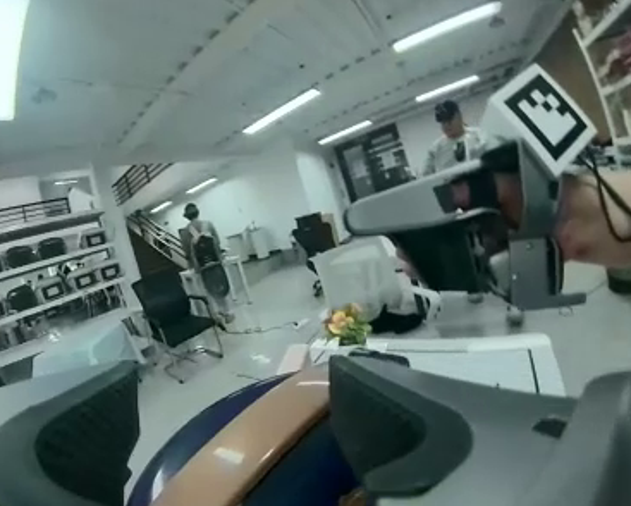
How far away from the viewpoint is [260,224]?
529.3 cm

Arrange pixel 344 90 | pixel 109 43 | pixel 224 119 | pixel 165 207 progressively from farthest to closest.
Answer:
pixel 165 207 > pixel 344 90 > pixel 224 119 > pixel 109 43

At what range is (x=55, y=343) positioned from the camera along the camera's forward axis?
1.490 m

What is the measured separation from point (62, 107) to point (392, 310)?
3308 millimetres

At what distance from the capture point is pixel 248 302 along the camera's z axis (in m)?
3.824

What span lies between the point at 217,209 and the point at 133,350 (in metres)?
4.001

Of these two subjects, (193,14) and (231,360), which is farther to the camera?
(231,360)

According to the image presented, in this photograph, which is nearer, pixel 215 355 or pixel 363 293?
pixel 363 293

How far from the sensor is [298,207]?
5.136 metres

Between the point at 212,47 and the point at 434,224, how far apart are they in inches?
102.55

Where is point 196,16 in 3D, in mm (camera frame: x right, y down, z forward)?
(-785, -1844, 1404)

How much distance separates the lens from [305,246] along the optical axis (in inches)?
130.43

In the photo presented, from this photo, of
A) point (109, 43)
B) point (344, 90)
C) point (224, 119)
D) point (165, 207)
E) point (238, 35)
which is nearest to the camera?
point (109, 43)

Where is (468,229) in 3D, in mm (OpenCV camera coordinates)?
(112, -15, 187)

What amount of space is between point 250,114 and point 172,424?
411.2 cm

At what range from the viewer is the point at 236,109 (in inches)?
130.63

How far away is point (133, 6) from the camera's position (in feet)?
3.313

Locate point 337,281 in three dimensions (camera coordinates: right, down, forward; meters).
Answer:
(0.133, 0.166, 1.565)

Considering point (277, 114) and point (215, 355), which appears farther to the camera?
point (277, 114)

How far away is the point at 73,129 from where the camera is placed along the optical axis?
189.3cm

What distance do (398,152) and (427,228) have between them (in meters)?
6.162

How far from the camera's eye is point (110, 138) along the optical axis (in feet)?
8.274

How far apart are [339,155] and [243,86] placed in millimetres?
3421
